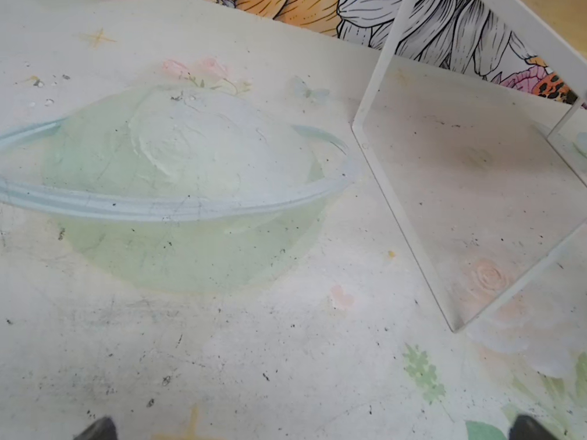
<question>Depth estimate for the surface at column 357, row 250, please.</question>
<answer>286 mm</answer>
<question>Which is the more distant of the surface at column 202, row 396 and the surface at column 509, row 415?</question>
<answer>The surface at column 509, row 415</answer>
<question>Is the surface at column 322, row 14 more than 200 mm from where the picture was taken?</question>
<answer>Yep</answer>
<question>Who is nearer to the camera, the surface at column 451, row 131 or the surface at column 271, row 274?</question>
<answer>The surface at column 271, row 274</answer>
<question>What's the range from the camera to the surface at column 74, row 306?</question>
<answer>212 mm</answer>
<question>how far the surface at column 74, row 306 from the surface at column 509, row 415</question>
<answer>259 mm</answer>
